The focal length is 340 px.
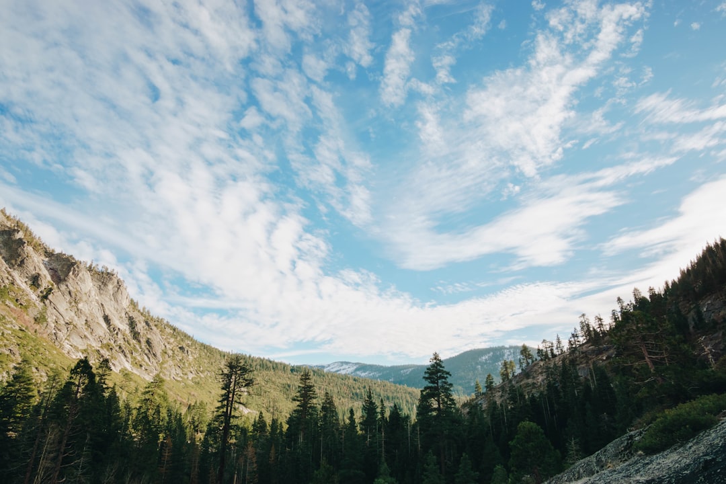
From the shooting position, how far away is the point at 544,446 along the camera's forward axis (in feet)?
128

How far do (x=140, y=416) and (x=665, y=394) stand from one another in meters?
95.5

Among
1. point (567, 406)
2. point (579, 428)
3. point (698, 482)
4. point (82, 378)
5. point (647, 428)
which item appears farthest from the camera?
point (567, 406)

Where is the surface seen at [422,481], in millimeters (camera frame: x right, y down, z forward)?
(9302, 37469, 53344)

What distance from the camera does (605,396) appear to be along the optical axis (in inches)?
2844

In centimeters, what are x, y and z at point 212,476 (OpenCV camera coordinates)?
(-2777, 4330, 6306)

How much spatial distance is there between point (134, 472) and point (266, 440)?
28.7 meters

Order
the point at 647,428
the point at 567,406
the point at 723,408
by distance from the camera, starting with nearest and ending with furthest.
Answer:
the point at 723,408 < the point at 647,428 < the point at 567,406

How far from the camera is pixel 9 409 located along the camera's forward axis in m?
46.3

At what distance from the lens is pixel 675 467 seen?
50.9ft

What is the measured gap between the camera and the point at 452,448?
6512 centimetres

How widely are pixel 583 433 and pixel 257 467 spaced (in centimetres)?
6229

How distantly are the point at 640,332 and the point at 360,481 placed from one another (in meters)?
45.5

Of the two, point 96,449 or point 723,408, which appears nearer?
point 723,408

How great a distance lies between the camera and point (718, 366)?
3347cm

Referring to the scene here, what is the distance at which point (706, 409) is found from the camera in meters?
20.3

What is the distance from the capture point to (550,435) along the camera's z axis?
7644 cm

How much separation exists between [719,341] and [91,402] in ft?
413

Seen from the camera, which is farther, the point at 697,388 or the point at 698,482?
the point at 697,388

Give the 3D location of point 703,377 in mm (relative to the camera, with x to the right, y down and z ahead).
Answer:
(27880, 11092, 27938)

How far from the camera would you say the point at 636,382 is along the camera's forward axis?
31453mm

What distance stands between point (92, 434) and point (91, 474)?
7.64 m

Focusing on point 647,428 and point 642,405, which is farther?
point 642,405
